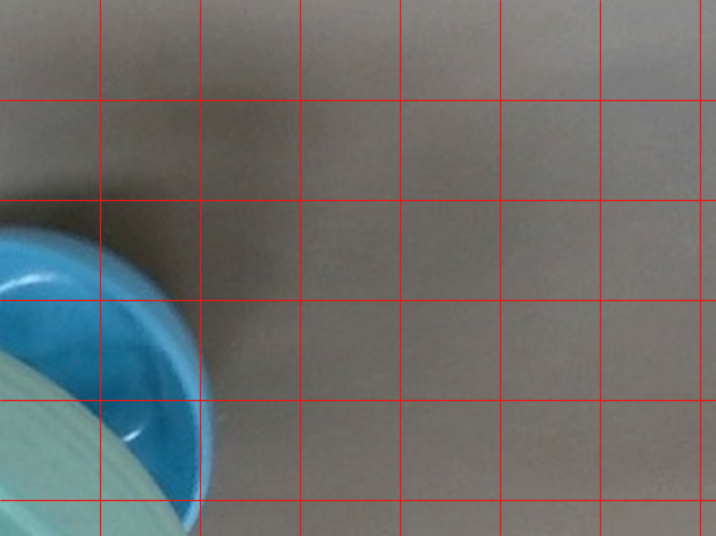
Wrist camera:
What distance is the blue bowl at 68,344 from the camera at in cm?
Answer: 32.7 cm
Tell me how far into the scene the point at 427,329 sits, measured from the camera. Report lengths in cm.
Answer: 34.6 cm
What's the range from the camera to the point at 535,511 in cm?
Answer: 36.6 cm
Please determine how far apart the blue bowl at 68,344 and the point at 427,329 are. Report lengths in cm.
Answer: 12.3 cm
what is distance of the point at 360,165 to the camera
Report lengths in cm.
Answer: 32.9 cm
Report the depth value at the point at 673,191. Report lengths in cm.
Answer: 32.1 cm
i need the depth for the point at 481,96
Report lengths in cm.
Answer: 31.8 cm
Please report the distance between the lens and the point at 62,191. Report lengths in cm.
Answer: 34.3 cm
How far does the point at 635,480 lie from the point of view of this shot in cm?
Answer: 35.7 cm
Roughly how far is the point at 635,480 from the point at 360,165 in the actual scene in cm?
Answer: 14.9 cm
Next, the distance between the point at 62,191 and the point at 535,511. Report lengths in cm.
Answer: 20.6 cm
